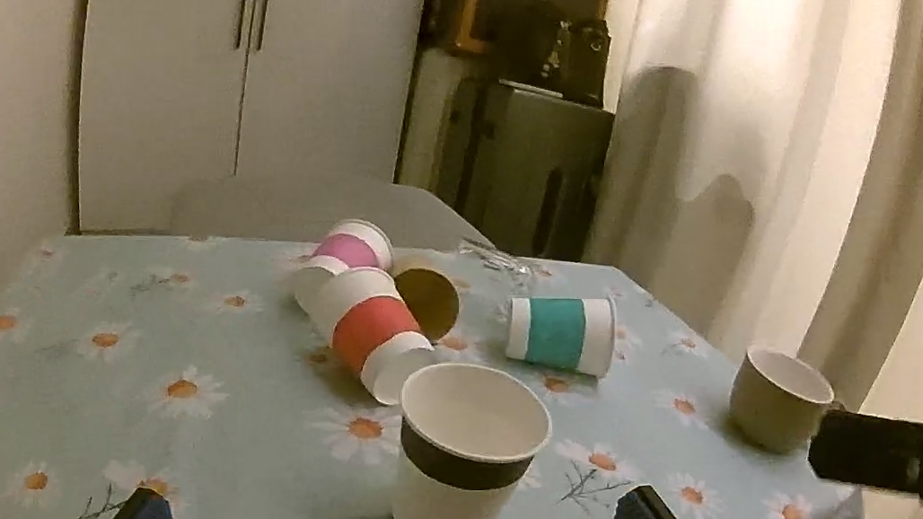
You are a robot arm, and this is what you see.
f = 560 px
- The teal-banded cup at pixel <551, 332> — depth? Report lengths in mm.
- Maybe 459 millimetres.
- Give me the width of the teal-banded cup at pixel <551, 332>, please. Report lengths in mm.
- Something like 60 millimetres.
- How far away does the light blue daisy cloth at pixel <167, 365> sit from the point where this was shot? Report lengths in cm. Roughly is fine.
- It's about 40 centimetres away.
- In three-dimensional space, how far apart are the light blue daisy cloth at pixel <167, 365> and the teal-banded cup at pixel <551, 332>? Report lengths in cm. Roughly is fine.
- Just about 31 centimetres.
